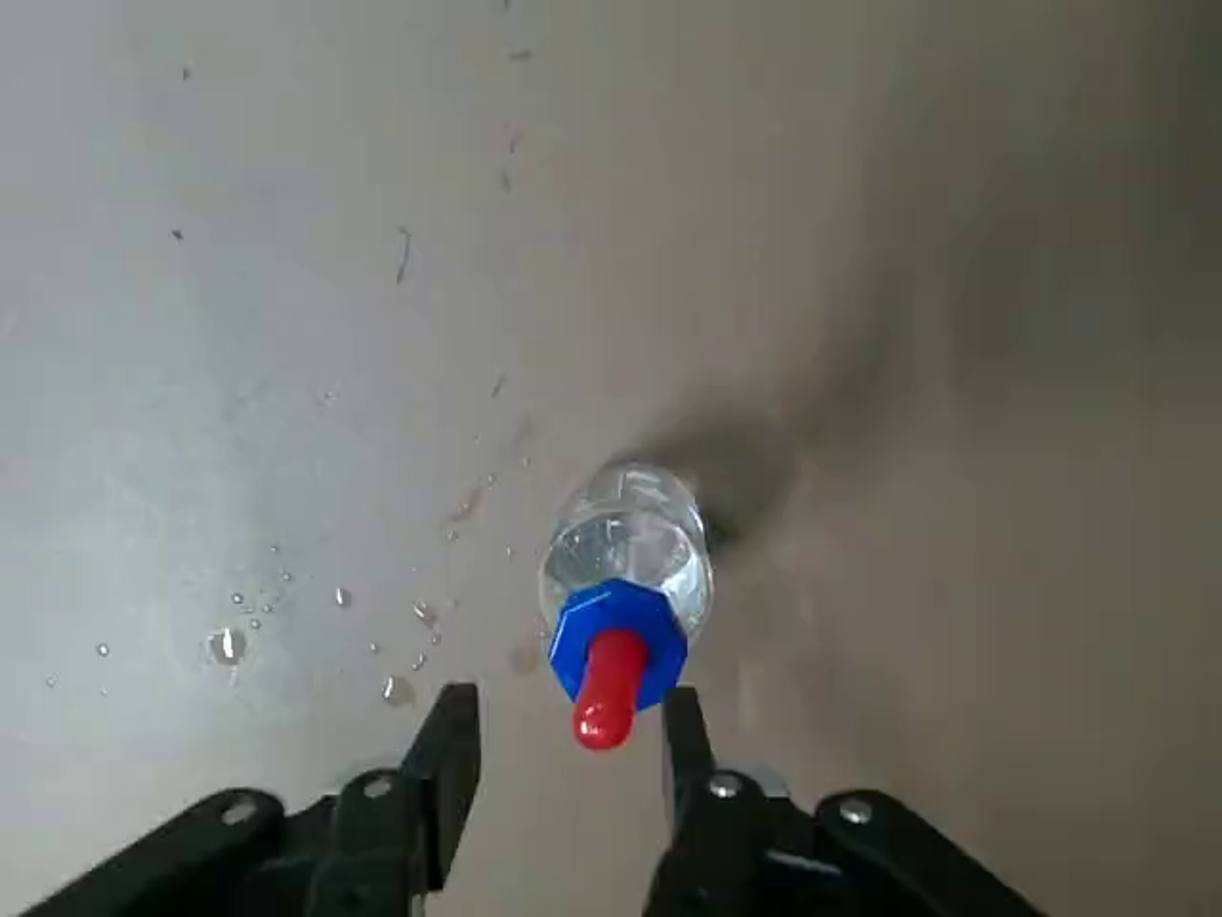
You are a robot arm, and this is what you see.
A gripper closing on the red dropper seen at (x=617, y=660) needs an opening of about 1.3 cm.
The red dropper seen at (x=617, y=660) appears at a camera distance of 17.7 cm.
